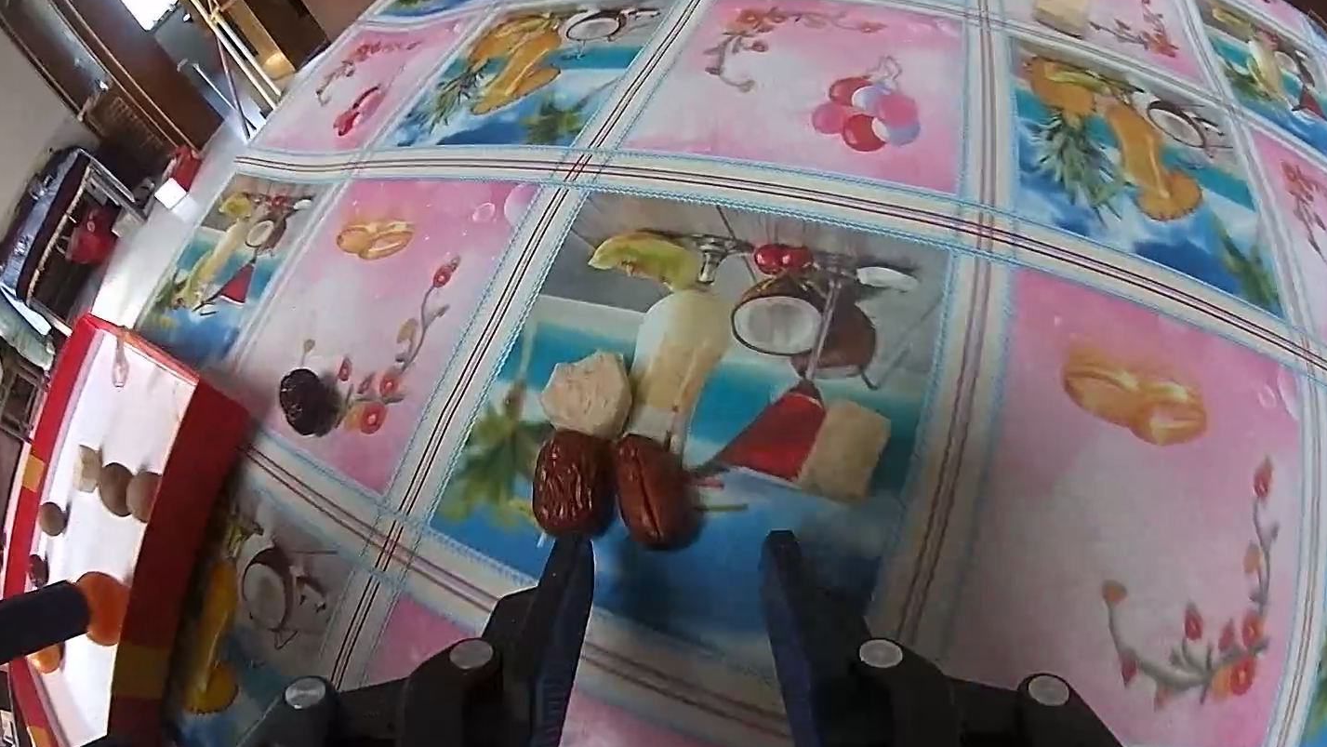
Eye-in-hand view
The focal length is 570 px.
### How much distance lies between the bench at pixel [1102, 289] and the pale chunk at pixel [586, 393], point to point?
Approx. 16.0 cm.

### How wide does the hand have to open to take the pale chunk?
Approx. 2.5 cm.

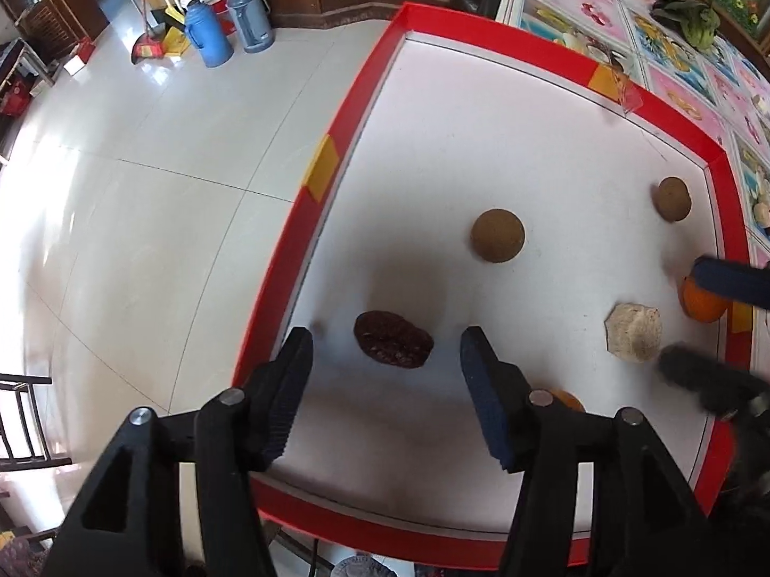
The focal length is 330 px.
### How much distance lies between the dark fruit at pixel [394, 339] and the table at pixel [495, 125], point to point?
Approx. 12.1 cm.

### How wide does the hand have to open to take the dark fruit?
Approx. 1.9 cm.

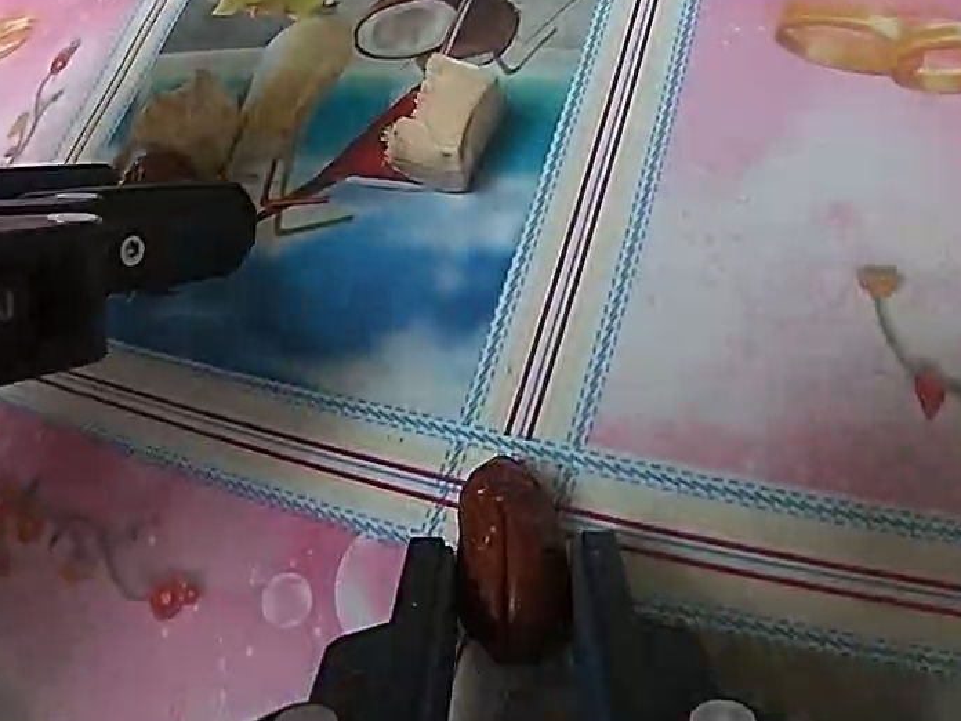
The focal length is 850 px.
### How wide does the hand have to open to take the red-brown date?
Approx. 1.6 cm.

